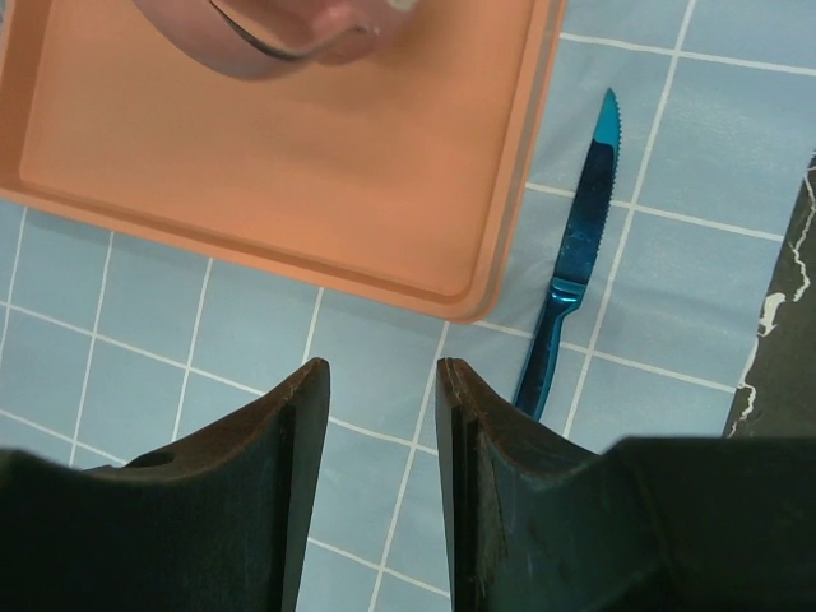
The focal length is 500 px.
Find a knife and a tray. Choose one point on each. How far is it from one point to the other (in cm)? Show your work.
Knife: pixel (593, 194), depth ~ 26.9 cm
Tray: pixel (366, 177), depth ~ 29.0 cm
Difference in the image plane ~ 12.5 cm
Depth difference = 29.0 - 26.9 = 2.1 cm
Total distance = sqrt(difference in the image plane**2 + depth difference**2) = sqrt(12.5**2 + 2.1**2) = 12.7 cm
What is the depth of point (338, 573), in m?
0.318
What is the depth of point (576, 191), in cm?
27.1
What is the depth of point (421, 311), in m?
0.261
